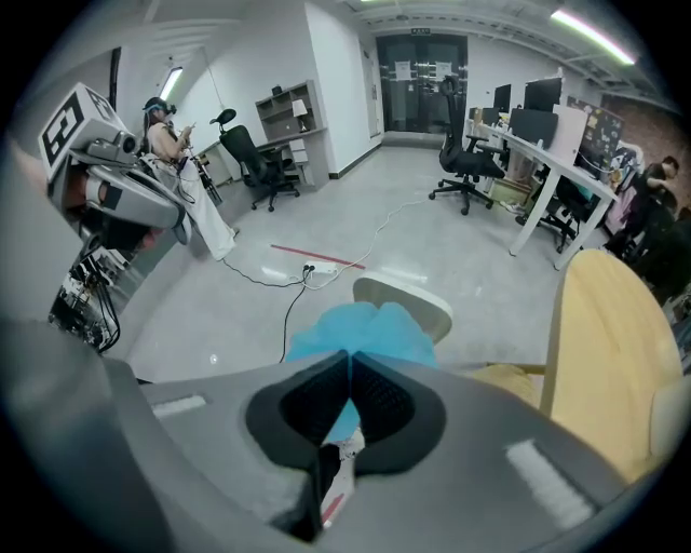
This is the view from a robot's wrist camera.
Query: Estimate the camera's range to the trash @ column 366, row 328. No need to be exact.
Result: 12 cm
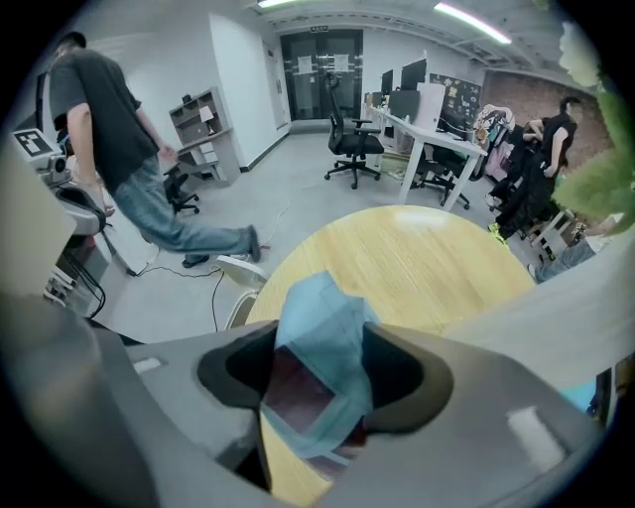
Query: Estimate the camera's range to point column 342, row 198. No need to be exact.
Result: 145 cm
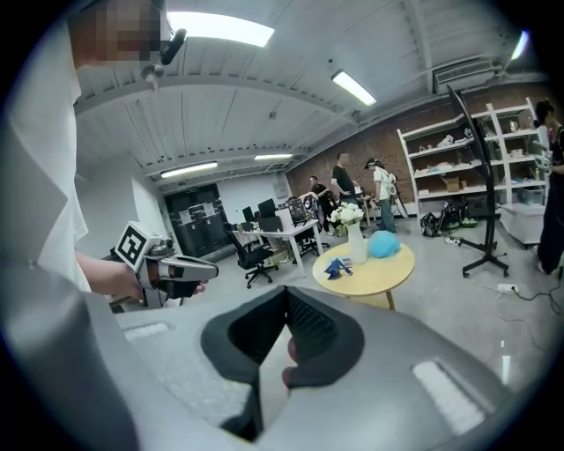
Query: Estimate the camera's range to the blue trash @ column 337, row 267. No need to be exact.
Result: 62 cm
